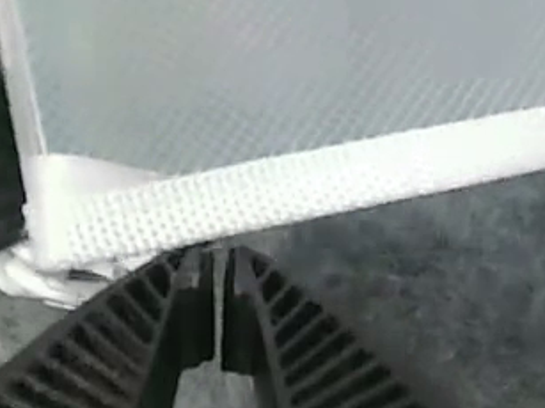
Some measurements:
At what distance from the camera does the point at (235, 66) appear? 14.9 cm
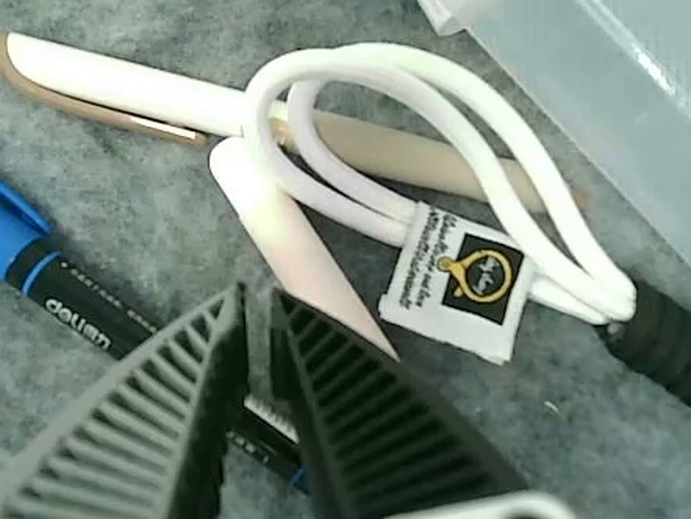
At what distance from the camera does the point at (365, 472) appear? 9.0 cm
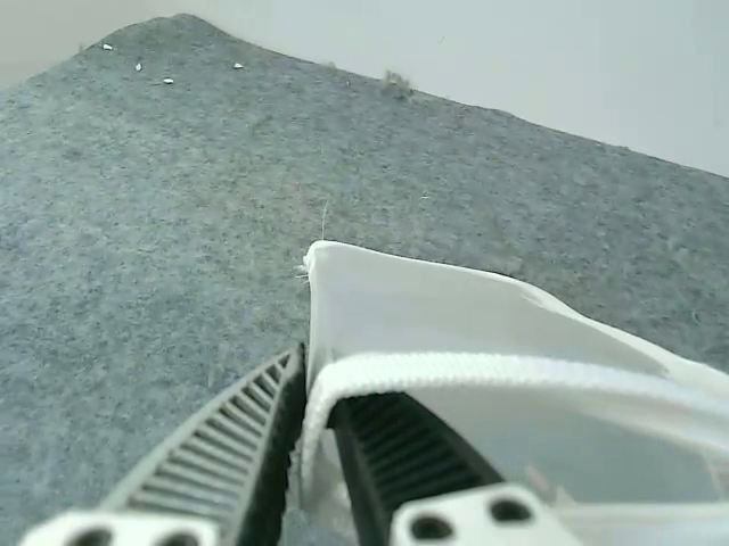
At what distance from the camera does the point at (193, 127) appear? 39.5 cm
